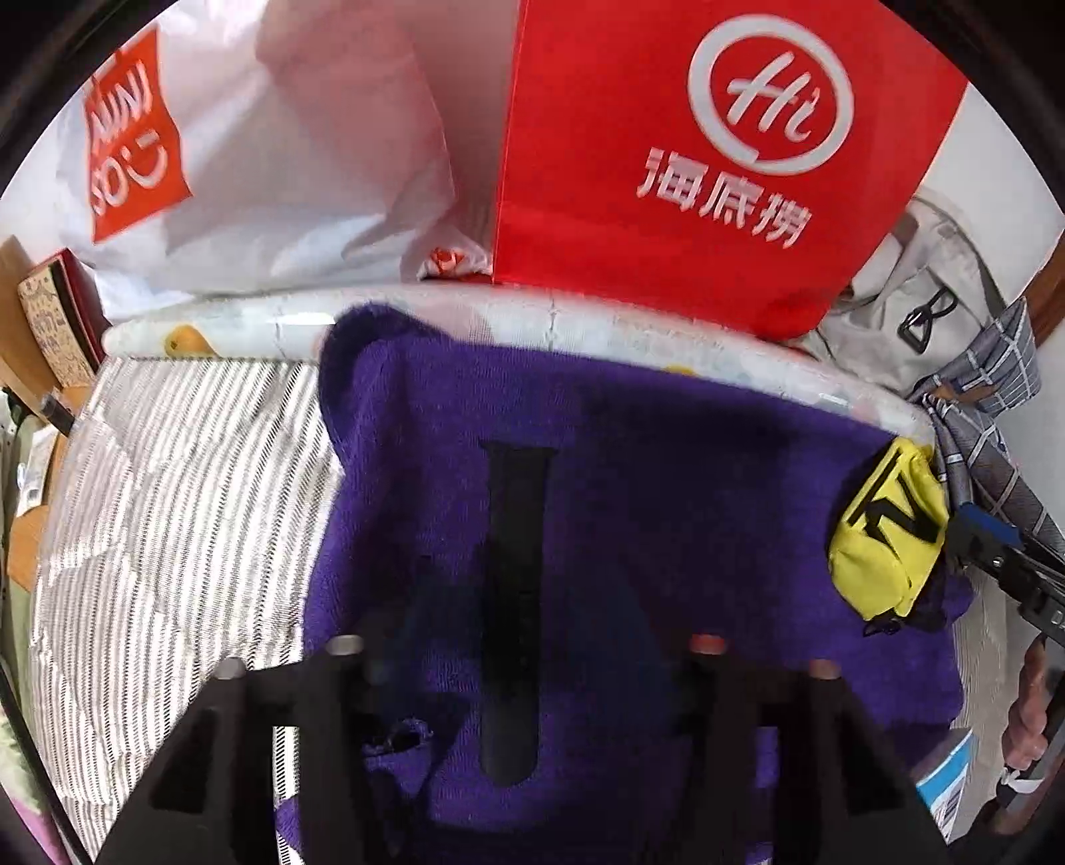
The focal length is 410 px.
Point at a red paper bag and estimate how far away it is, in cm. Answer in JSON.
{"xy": [719, 154], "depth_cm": 13.2}
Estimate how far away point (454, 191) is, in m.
0.194
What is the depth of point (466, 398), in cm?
15.8
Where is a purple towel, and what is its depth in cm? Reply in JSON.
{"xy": [666, 480], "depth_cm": 17.6}
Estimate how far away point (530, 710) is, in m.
0.129
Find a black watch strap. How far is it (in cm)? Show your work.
Pixel: (513, 599)
Edge pixels: (480, 613), (540, 615)
Span in the image = sqrt((540 - 480)^2 + (615 - 613)^2) = 60 px
Actual span: about 2.2 cm
Depth = focal length * actual span / span in the image = 410 * 2.2 / 60 = 15.0 cm
